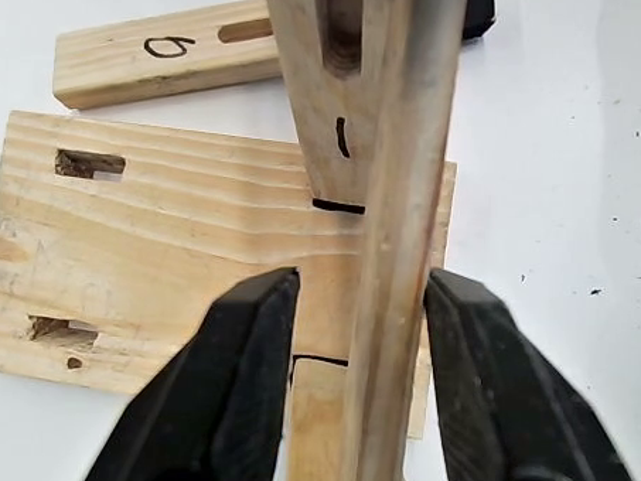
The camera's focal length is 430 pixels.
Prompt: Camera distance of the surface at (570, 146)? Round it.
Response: 9 inches

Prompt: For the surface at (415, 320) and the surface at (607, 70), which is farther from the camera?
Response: the surface at (607, 70)

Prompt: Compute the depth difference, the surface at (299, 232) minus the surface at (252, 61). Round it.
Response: -2 inches

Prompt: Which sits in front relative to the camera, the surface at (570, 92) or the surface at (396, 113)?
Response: the surface at (396, 113)

